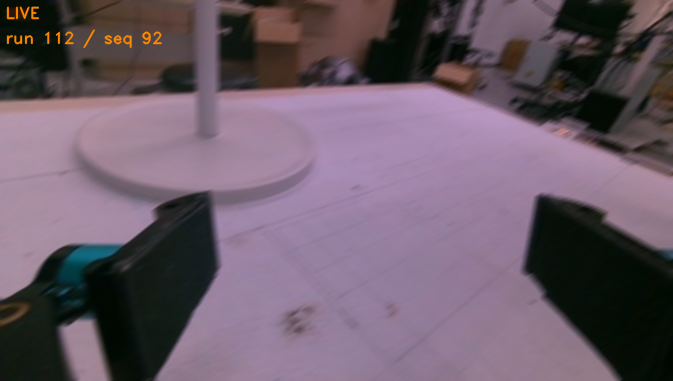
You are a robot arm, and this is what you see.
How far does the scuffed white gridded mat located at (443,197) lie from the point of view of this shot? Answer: About 0.337 meters
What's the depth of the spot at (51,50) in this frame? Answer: About 1.896 meters
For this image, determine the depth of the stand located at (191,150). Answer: About 0.304 meters
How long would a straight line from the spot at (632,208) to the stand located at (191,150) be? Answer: About 0.488 meters
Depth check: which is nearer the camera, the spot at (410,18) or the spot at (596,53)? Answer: The spot at (410,18)
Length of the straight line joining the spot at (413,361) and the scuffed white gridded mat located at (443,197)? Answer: About 0.191 meters
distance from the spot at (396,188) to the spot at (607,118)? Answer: About 3.744 meters
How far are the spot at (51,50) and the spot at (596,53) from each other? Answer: About 4.303 meters
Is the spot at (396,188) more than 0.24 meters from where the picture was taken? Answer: Yes
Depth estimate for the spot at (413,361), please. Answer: About 0.177 meters
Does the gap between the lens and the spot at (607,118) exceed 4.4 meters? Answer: No
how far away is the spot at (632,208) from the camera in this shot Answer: About 0.400 meters
